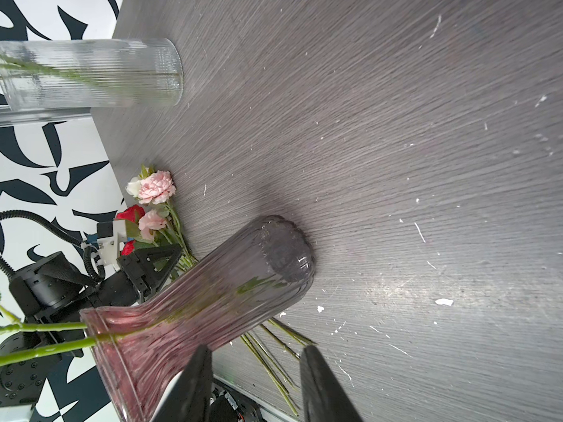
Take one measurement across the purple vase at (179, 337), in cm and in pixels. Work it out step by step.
Real size ≈ 20.4 cm
Edges: (102, 379), (313, 267)
Size in the image = √((313 - 102)² + (379 - 267)²) = 239 px
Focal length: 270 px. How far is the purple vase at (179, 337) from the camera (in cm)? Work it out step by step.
Distance = focal length · real size / size in the image = 270 · 20.4 / 239 = 23.0 cm
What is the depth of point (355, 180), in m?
0.246
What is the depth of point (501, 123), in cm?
16.5
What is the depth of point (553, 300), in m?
0.171
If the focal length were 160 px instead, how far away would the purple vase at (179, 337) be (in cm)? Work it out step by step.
Distance = focal length · real size / size in the image = 160 · 20.4 / 239 = 13.7 cm
